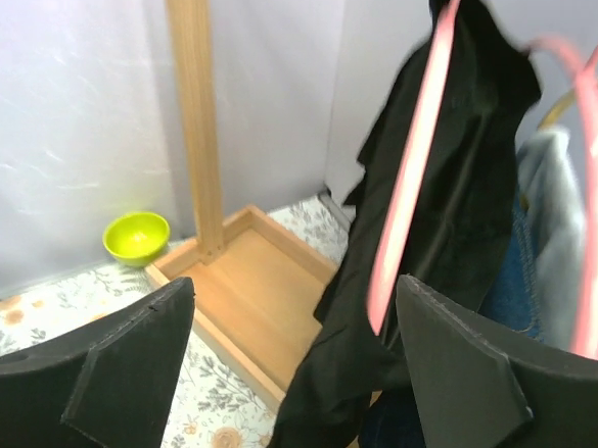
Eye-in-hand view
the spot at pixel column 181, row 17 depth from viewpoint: 0.44 meters
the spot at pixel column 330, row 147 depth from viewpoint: 0.86 meters
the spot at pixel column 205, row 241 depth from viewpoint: 0.70 meters
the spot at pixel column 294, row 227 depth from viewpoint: 0.82 meters
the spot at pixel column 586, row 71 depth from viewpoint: 0.23 meters
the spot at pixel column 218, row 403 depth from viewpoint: 0.56 meters
